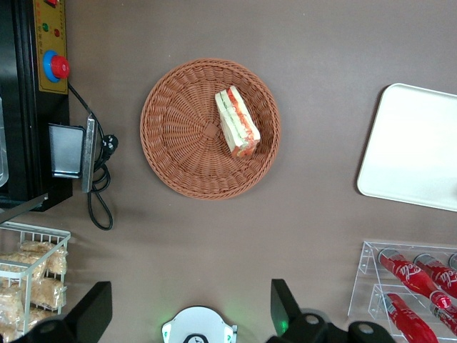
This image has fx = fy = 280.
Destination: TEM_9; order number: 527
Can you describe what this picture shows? A robot gripper is above a grey-brown surface with food, drinks, a pale tray and a black machine arranged around it.
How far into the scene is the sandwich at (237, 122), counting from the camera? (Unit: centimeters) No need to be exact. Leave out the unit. 53
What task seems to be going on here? Handling or preparing food
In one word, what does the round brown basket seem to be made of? Wicker
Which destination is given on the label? The destination is TEM_9
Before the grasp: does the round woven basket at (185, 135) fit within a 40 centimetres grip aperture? Yes
